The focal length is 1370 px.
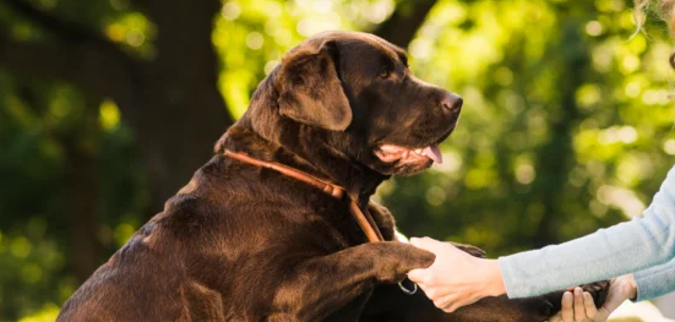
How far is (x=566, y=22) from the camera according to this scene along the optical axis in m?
19.3

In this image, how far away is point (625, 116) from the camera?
52.8 feet

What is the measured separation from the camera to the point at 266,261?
3738 mm

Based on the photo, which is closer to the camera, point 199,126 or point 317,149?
point 317,149

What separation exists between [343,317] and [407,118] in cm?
68

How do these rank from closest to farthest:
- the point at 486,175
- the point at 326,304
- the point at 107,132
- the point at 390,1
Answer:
the point at 326,304, the point at 390,1, the point at 107,132, the point at 486,175

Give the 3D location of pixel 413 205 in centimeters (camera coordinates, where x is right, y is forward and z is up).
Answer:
(168, 3027, -97)

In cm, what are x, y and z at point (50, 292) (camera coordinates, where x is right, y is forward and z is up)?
(-709, 3442, -324)

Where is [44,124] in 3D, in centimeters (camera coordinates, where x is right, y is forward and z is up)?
(-496, 2346, 63)

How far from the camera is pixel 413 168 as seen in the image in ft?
13.6

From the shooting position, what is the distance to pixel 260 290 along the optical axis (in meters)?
3.69

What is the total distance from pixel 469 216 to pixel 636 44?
58.1 feet

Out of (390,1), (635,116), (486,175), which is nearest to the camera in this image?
(635,116)

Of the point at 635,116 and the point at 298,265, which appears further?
the point at 635,116

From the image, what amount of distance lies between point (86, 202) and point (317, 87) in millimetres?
21689

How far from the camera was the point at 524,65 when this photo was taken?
25.5 m

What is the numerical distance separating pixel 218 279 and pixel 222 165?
0.38 metres

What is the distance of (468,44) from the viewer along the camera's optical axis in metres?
24.3

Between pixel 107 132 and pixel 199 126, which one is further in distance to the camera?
pixel 107 132

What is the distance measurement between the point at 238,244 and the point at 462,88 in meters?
24.2

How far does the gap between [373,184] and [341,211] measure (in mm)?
233

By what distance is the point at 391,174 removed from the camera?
4.17 metres

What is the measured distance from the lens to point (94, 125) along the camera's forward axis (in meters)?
22.9
